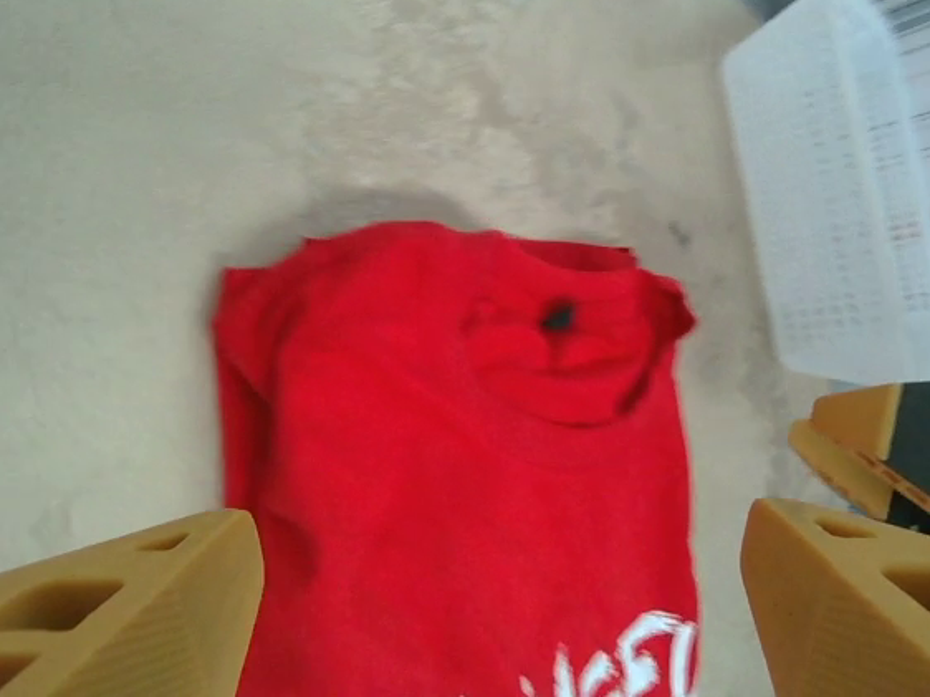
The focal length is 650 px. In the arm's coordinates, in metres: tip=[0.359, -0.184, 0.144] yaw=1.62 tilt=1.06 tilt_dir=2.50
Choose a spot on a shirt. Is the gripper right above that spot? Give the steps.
Shirt: pixel (464, 432)
Going straight down, the gripper lands at: (146, 505)
Gap right in the image ~ 0.110 m
Gap up in the image ~ 0.027 m
Image right, in the arm's axes = (cos(yaw), sin(yaw)) = (cos(1.62), sin(1.62)) = (-0.049, 0.999)
Image up, in the arm's axes = (-sin(yaw), cos(yaw)) = (-0.999, -0.049)
Move = gap right * image right + gap up * image up = 0.110 * (-0.049, 0.999) + 0.027 * (-0.999, -0.049) = (-0.032, 0.109) m
Target = tip + move = (0.359, -0.184) + (-0.032, 0.109) = (0.327, -0.075) m
Distance to move = sqrt((-0.032)**2 + 0.109**2) = 0.114 m
Lined up (within 0.02 m)? 0.114 >= 0.02, so no
